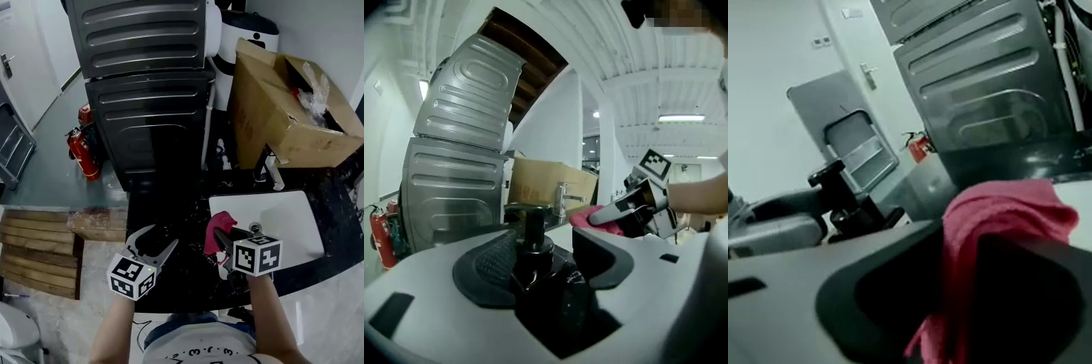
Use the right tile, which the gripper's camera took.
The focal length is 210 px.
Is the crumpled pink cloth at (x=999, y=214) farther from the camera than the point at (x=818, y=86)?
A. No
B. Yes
A.

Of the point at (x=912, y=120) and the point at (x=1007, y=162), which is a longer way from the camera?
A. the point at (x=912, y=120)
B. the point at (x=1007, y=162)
A.

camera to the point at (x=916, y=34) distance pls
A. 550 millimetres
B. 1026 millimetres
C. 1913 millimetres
A.

